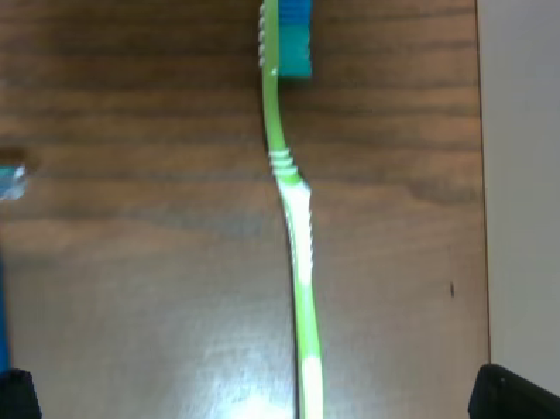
If the end effector should aim straight at the toothbrush at x=285, y=61, what in-plane move is needed? Use inches. Leave out the unit. Positive means left and down. -> [-0.6, -2.1]
How much approach distance remains between the fingertips and the toothbrush at x=285, y=61? Use inches. Leave out the unit. -> 4.1
